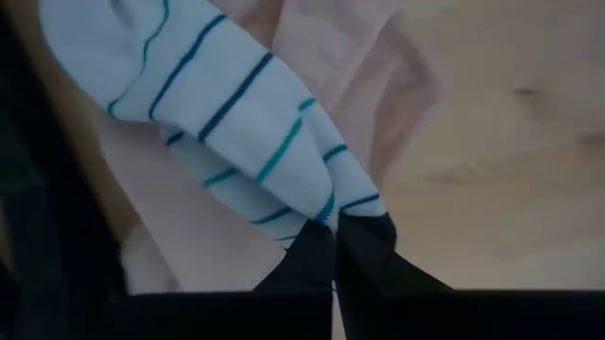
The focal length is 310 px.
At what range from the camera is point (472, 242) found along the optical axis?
21.4cm

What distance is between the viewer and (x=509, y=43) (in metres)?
0.166

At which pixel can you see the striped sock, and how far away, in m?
(333, 210), 0.105 m

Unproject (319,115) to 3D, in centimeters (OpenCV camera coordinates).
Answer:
(0.6, -2.1, 11.4)

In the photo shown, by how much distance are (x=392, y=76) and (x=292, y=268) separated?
130mm

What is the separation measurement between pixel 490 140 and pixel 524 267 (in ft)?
0.384

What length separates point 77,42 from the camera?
0.351 ft

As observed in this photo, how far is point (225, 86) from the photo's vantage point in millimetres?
109

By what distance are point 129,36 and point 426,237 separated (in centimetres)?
19.8

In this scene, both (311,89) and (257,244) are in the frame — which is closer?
(311,89)

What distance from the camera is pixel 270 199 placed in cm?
11.5

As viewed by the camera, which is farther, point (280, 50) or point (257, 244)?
point (257, 244)

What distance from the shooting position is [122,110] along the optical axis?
11.6 centimetres

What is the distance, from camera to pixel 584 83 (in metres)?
0.182

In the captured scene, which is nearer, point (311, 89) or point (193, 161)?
point (193, 161)

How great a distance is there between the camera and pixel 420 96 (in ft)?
0.553

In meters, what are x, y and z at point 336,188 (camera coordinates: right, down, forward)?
(0.011, 0.006, 0.111)

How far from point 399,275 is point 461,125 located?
14.5cm
